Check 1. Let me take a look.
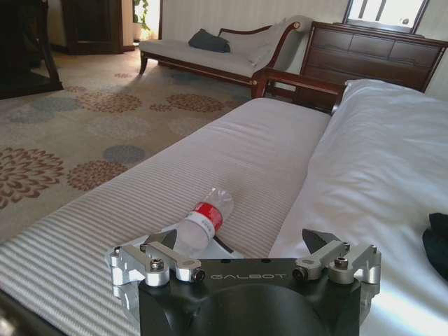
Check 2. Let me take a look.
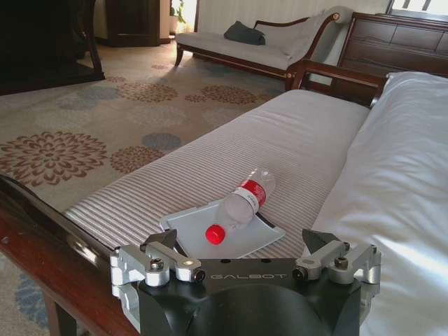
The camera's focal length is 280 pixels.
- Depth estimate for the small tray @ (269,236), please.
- 51 centimeters
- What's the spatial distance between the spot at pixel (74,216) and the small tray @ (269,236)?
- 36 centimeters
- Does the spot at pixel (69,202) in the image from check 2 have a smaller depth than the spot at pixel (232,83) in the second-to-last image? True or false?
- True
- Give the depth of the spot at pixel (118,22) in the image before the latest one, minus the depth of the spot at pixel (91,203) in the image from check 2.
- 348 centimeters
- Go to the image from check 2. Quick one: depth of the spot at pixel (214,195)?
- 61 centimeters
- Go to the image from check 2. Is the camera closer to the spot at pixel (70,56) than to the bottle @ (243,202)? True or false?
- False
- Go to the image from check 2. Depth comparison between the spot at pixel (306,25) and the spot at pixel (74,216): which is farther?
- The spot at pixel (306,25)
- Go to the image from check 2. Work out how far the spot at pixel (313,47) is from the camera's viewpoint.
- 260 centimeters
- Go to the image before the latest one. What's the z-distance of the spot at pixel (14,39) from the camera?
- 234 centimeters
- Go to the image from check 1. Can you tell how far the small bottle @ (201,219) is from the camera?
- 48 centimeters
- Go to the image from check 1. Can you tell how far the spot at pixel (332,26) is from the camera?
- 258 centimeters
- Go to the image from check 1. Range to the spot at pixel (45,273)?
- 42 centimeters
